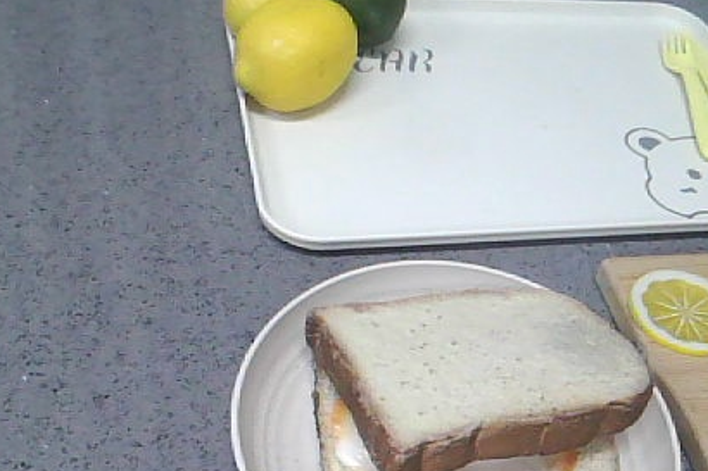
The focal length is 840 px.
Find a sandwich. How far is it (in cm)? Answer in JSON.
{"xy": [474, 406], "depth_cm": 33.8}
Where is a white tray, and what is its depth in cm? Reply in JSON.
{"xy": [512, 118], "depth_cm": 57.5}
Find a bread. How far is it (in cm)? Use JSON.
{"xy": [451, 380], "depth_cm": 35.1}
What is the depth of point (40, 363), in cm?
39.2
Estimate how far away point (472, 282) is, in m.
0.44
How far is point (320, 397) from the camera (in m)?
0.38
